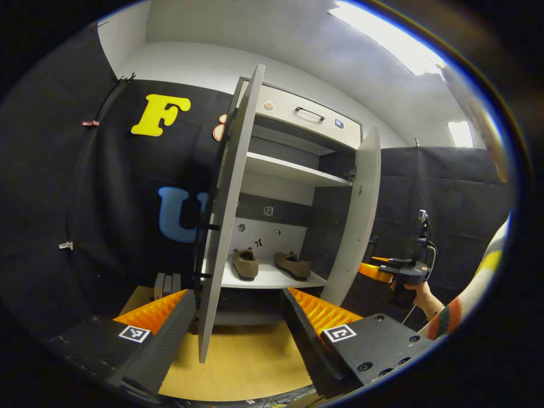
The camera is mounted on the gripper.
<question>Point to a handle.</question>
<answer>(309, 113)</answer>
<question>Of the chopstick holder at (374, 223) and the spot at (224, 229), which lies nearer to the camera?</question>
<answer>Not found</answer>
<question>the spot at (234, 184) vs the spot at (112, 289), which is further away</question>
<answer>The spot at (112, 289)</answer>
